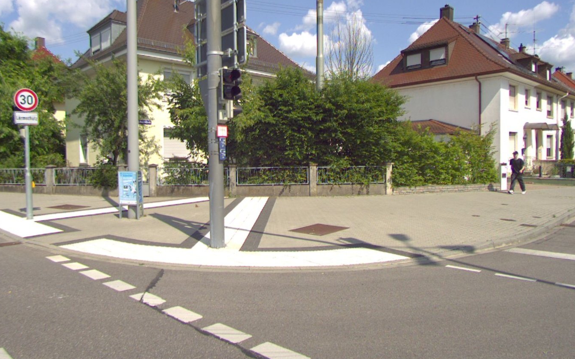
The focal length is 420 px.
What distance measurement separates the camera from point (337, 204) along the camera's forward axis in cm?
1398

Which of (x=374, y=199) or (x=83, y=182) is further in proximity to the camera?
(x=83, y=182)

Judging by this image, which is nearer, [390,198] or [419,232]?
[419,232]

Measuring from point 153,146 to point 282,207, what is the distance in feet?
29.9

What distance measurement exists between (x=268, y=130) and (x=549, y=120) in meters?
26.1

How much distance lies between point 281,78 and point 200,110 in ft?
10.9

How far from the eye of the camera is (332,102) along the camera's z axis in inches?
620

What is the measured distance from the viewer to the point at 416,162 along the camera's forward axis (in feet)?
59.8

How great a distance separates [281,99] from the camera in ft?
53.0

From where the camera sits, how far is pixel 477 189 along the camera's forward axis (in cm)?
1856

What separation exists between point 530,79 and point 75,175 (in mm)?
27718

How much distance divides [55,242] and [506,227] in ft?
31.8

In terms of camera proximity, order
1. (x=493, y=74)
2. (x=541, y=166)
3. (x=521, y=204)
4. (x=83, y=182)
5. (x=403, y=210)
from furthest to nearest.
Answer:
(x=541, y=166), (x=493, y=74), (x=83, y=182), (x=521, y=204), (x=403, y=210)

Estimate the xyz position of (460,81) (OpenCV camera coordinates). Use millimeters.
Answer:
(10619, -5856, 27356)

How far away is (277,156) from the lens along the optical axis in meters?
16.4

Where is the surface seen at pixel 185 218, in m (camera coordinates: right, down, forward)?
(-2.68, 0.98, 10.89)

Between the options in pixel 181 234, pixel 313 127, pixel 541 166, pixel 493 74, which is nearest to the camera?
pixel 181 234

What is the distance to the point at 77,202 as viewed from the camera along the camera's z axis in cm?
1431

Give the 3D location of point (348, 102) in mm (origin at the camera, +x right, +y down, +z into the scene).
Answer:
(2212, -2757, 15924)

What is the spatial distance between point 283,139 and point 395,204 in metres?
4.77

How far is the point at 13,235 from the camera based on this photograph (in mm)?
8846

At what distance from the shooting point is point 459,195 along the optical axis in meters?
16.5

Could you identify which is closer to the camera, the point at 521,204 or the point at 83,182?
the point at 521,204
